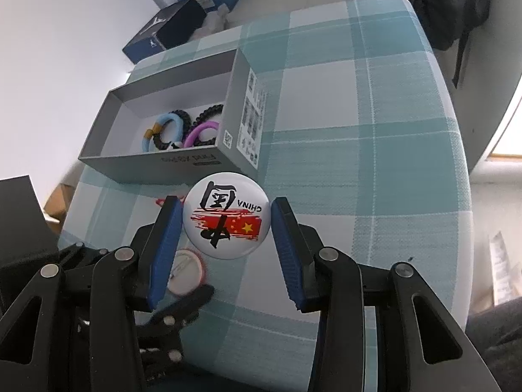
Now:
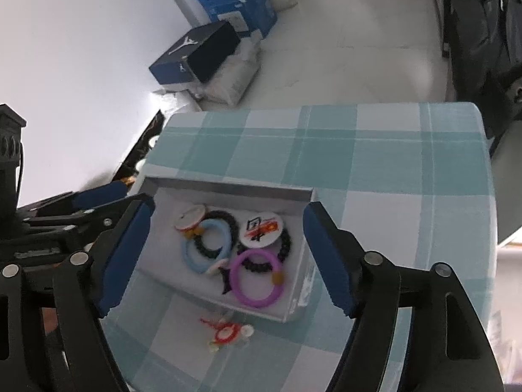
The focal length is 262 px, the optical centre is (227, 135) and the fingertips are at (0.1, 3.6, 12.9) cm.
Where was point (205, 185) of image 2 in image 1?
[157, 81]
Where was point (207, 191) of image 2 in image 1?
[161, 90]
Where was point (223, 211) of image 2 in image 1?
[178, 110]
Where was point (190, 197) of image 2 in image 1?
[150, 105]
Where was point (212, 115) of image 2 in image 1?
[171, 51]
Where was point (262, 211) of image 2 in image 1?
[210, 102]
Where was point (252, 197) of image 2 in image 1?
[197, 80]
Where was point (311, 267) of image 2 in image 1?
[249, 120]
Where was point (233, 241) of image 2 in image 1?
[185, 129]
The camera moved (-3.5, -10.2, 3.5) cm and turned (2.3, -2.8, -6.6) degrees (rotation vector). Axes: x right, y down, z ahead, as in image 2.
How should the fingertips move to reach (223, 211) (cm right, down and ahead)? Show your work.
In image 1: (178, 110)
Lens distortion: small
Corrected for the turn = (178, 110) rotated by (-2.3, 2.8, 6.6) degrees = (194, 116)
Parallax in y = 116 − 211 = -95 px
Pixels from centre = 116 − 135 = -19 px
Depth = (focal length × move down − pixels from centre × move ahead) / parallax = (262 × (-10.2) − (-19) × 3.5) / (-95) = (-2672.4 − (-66.5)) / (-95) = -2605.9 / (-95) = 27.4 cm
Right of the camera ≈ -0.5 cm
Down from the camera ≈ 8.2 cm
Offset = (right, down, depth) − fingertips = (-0.5, 8.2, 27.4) − (0.1, 3.6, 12.9) = (-0.6, 4.6, 14.5) cm
Between the fingers? no
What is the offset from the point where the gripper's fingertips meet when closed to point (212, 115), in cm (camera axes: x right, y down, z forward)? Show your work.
In image 1: (171, 51)
Lens distortion: too large to triangulate
Depth ≈ 38.3 cm
Right of the camera = (x − centre x) × depth / focal length = (212 − 227) × 38.3 / 262 = -2.2 cm
Down from the camera = (y − centre y) × depth / focal length = (115 − 135) × 38.3 / 262 = -2.9 cm
Offset = (right, down, depth) − fingertips = (-2.2, -2.9, 38.3) − (0.1, 3.6, 12.9) = (-2.3, -6.5, 25.4) cm
Between the fingers? no
